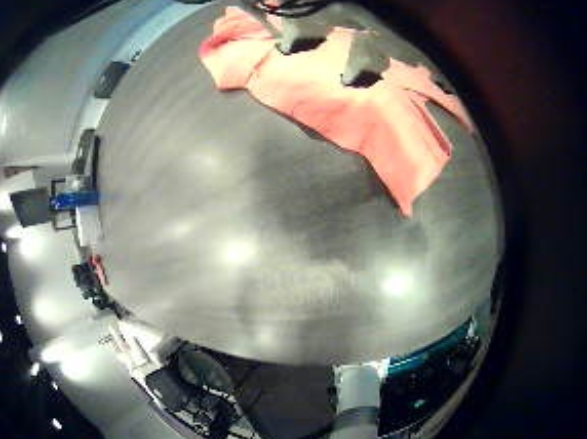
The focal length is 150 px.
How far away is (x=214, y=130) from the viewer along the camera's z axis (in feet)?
0.69

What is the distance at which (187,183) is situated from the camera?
22.3cm

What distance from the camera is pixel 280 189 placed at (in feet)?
0.65

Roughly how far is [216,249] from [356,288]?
0.21 metres

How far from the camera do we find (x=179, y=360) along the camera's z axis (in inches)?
25.35

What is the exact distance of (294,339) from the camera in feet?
0.65

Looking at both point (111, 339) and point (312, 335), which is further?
point (111, 339)

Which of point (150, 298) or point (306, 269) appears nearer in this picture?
point (306, 269)

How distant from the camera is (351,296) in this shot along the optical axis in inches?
7.37

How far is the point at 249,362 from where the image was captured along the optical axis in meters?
1.04

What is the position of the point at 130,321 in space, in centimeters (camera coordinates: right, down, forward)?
(-209.9, 136.4, 95.4)

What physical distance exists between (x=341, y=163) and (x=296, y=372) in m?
1.58

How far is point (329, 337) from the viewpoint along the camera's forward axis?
0.19 metres

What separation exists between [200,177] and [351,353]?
369 mm

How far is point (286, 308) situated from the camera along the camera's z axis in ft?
0.66

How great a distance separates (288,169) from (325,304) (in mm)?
179

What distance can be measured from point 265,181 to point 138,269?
1.450 feet

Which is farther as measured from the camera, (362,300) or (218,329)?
(218,329)

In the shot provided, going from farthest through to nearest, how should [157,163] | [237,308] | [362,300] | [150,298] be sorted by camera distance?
[150,298], [157,163], [237,308], [362,300]

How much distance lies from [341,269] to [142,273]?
0.48 meters

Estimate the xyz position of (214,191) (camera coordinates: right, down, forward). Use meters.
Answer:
(-0.116, -0.047, 0.214)

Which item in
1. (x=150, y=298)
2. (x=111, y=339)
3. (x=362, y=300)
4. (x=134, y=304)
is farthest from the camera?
(x=111, y=339)

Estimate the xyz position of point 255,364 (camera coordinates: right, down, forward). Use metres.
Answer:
(-0.208, 1.214, 0.929)
